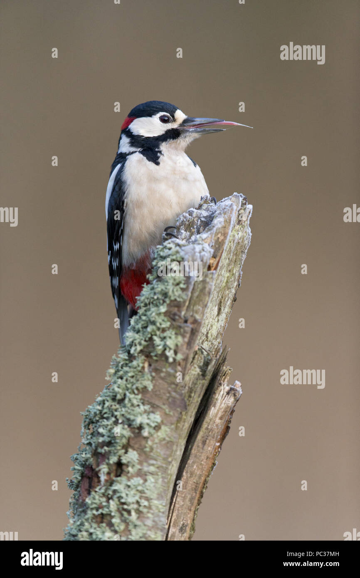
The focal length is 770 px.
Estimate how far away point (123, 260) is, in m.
0.597
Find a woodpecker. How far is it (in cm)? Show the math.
Pixel: (150, 192)
Endpoints: (121, 342), (174, 106)
Span in pixels = sqrt((174 - 121)^2 + (342 - 106)^2) = 242 px
True span: about 18.2 cm
Depth = focal length * true span / span in pixels = 770 * 18.2 / 242 = 57.9 cm
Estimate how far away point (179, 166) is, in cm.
57.1
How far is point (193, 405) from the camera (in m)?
0.445
